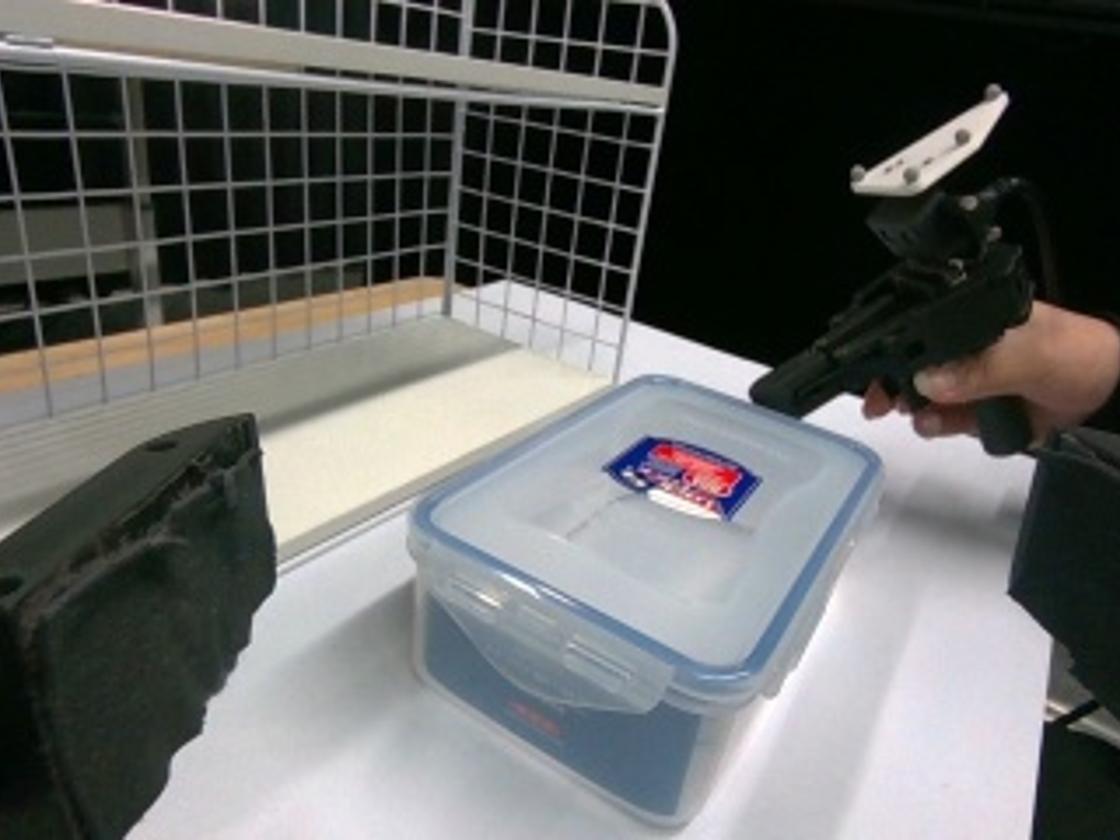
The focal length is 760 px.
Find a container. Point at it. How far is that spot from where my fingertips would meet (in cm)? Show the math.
Where the fingertips would meet: at (635, 470), depth ≈ 11.4 cm
Container: at (628, 551), depth ≈ 24.5 cm
Forward = object depth − fingertip depth = 24.5 − 11.4 = 13.1 cm
Right of the fingertips ≈ 0.9 cm
Down from the fingertips ≈ 3.5 cm
Straight-line distance = √(forward² + right² + down²) = √(13.1² + 0.9² + 3.5²) = 13.6 cm
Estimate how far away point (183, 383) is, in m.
0.426
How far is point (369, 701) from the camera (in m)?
0.260
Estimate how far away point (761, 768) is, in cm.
25.6
